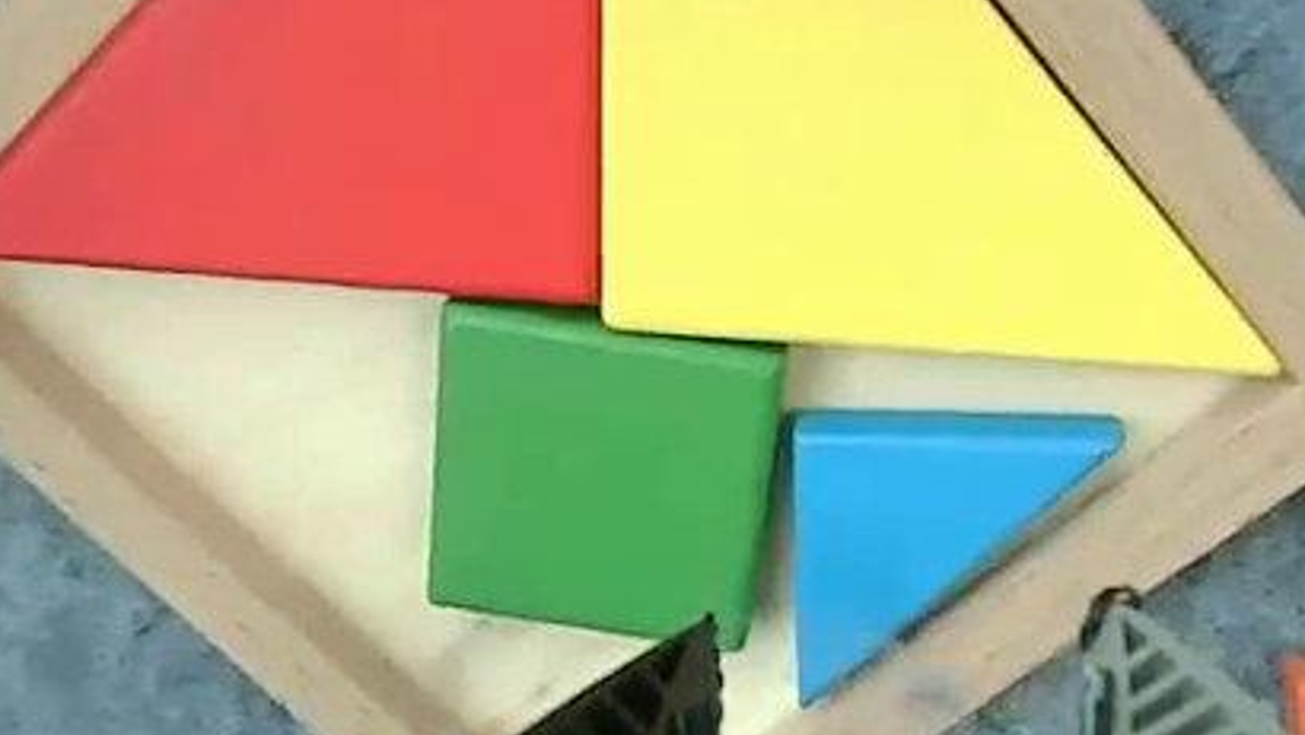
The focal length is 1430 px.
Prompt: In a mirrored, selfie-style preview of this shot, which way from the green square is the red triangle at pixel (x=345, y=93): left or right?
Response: Right

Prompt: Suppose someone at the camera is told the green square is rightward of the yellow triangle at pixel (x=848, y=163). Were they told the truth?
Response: No

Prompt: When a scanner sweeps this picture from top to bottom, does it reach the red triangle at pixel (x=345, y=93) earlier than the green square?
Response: Yes

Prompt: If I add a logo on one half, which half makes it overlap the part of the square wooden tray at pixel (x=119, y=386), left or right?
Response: Left

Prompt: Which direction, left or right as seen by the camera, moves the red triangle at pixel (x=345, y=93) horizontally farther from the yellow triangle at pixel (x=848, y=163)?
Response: Left

